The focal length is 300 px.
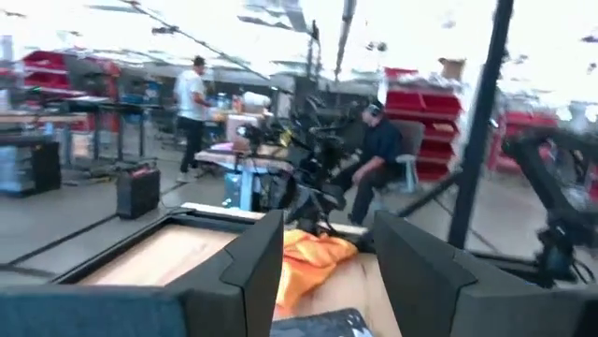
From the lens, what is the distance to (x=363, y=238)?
2.519ft

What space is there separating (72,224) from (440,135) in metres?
4.75

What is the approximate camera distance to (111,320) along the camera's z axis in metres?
0.04

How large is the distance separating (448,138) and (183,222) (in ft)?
15.39

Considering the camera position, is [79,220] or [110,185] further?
[110,185]

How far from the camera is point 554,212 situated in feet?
2.25

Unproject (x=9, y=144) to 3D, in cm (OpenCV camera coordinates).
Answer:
(-282.4, -25.3, 290.2)

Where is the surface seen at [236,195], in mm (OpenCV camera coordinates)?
(-551, 208, 2593)

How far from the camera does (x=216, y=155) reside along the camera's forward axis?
234.0 centimetres

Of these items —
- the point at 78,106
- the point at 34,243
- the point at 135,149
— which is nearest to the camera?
the point at 34,243

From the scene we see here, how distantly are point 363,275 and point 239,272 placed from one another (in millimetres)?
647

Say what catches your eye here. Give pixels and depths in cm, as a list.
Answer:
- cloth [313,257]: 62.4 cm

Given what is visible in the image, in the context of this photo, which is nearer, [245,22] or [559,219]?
[559,219]

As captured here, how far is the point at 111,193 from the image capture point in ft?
11.56

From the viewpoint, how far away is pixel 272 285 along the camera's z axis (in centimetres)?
8.3

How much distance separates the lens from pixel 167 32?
4.95m

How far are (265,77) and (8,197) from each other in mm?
3687

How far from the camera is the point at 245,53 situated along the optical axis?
5.08 meters
